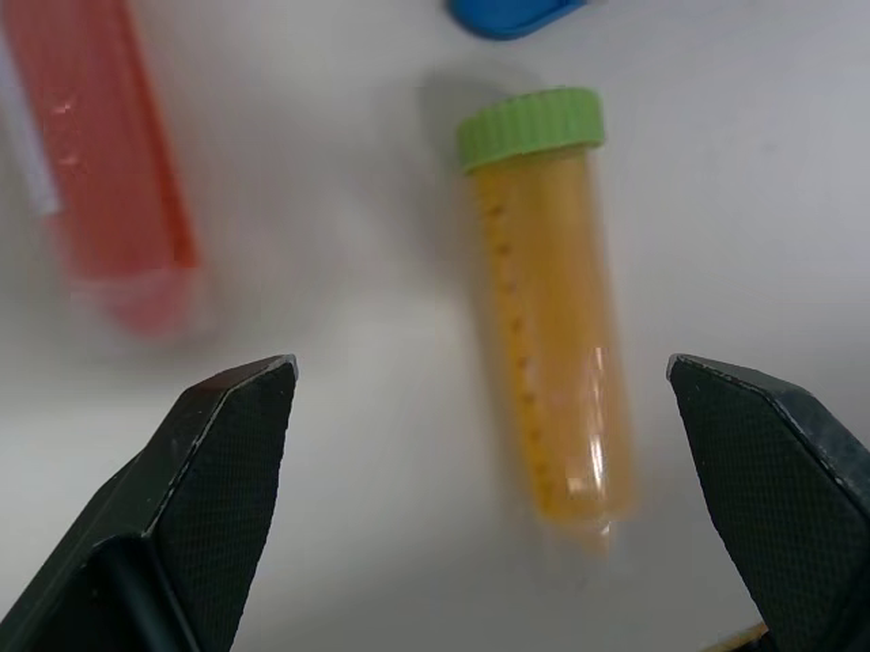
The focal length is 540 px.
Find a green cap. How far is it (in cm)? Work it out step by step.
Position in the image: (553, 118)
Edges: (458, 140), (601, 112)
Size in the image = sqrt((601 - 458)**2 + (140 - 112)**2) = 146 px
Real size ~ 3.3 cm
Depth = focal length * real size / size in the image = 540 * 3.3 / 146 = 12.2 cm
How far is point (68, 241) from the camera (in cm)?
10.6
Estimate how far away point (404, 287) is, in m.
0.14
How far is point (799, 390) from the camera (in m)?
0.07
